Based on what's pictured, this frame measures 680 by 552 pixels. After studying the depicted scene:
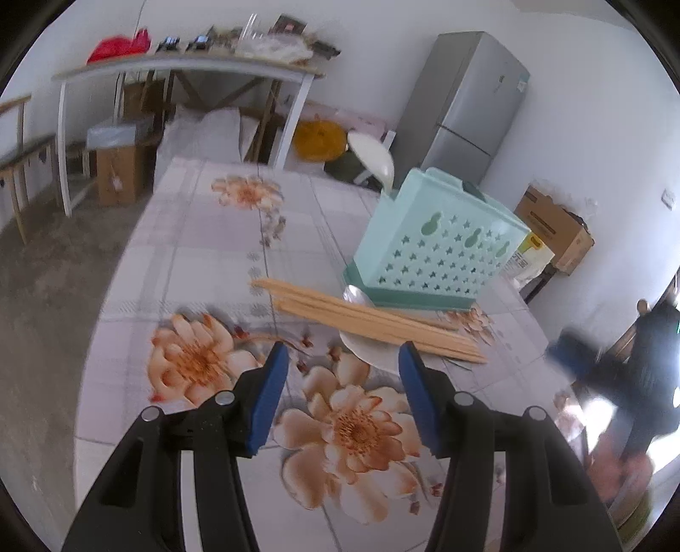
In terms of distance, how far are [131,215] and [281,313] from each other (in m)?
1.173

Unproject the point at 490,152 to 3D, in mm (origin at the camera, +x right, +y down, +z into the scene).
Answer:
(1181, -1045, 1605)

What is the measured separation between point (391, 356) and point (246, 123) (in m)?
1.444

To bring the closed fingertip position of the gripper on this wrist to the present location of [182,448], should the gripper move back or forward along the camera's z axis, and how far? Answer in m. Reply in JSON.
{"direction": "back", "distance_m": 0.071}

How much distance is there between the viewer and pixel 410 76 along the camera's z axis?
1585mm

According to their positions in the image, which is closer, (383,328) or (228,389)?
(228,389)

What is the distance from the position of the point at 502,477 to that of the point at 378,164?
0.312m

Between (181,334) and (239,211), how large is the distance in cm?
19.6

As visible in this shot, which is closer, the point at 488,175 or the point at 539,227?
the point at 539,227

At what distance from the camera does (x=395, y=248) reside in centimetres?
22.5

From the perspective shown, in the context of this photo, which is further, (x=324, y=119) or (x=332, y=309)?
(x=324, y=119)

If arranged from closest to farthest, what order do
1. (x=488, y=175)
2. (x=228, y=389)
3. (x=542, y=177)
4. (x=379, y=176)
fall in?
(x=228, y=389) < (x=379, y=176) < (x=542, y=177) < (x=488, y=175)

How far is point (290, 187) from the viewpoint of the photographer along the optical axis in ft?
1.333

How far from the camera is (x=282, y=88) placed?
1.532 meters

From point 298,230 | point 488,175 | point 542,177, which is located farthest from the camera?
point 488,175

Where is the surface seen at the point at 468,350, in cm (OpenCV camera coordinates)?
(14.9, 7.5, 27.0)

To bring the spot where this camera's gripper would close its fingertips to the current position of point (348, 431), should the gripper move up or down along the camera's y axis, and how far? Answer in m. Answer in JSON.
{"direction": "down", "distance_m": 0.066}

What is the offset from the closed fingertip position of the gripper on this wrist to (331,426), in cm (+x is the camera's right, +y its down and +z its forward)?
(-0.6, 6.2, 3.0)

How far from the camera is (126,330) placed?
148 mm

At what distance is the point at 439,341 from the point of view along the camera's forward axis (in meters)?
0.257

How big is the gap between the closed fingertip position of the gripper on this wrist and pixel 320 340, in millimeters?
85

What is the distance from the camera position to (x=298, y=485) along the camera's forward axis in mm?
121

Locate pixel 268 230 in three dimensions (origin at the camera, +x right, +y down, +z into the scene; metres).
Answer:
(-0.086, -0.067, 0.304)

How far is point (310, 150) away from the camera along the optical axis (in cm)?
145.8

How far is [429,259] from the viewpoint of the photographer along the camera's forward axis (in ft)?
0.800

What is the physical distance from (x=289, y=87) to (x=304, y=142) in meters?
0.658

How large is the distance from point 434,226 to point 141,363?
25.6 centimetres
